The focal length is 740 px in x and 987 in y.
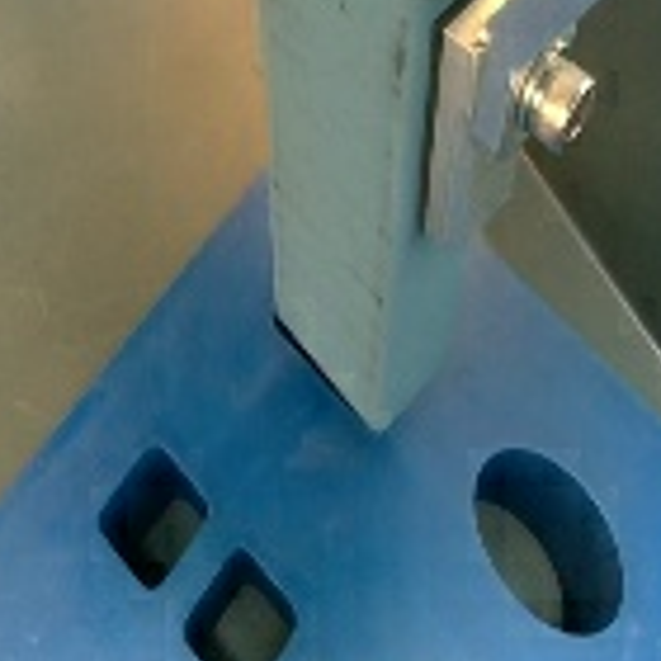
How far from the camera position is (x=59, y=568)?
19.9 cm

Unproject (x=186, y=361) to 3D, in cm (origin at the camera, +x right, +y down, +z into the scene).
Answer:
(-4.2, 0.6, 21.8)

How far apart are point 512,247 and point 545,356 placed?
0.073 metres

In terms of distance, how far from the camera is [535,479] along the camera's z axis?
0.747 ft

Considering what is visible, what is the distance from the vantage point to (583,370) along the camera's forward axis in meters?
0.223

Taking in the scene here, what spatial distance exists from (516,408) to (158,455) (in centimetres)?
10.5

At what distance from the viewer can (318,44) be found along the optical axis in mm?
126

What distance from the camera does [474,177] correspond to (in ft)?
0.418

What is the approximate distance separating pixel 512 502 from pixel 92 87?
0.677 feet

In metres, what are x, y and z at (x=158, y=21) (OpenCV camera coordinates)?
(-0.075, -0.101, 0.313)

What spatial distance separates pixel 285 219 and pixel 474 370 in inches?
3.24

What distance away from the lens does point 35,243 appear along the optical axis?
0.922 ft

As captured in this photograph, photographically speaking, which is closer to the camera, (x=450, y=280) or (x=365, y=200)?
(x=365, y=200)

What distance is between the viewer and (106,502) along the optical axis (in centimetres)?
20.5

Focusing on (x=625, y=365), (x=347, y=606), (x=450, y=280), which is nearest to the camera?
(x=450, y=280)

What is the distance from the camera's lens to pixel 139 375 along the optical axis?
0.216 m

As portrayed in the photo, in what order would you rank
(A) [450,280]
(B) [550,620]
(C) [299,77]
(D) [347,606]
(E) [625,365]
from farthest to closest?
1. (E) [625,365]
2. (B) [550,620]
3. (D) [347,606]
4. (A) [450,280]
5. (C) [299,77]

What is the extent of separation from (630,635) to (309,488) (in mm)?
92

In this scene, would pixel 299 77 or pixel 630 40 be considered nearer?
pixel 299 77

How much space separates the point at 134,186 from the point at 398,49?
199mm

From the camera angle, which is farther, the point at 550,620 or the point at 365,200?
the point at 550,620

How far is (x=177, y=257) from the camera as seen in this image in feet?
0.925

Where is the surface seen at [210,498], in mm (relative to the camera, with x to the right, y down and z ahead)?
(-33, 34, 207)
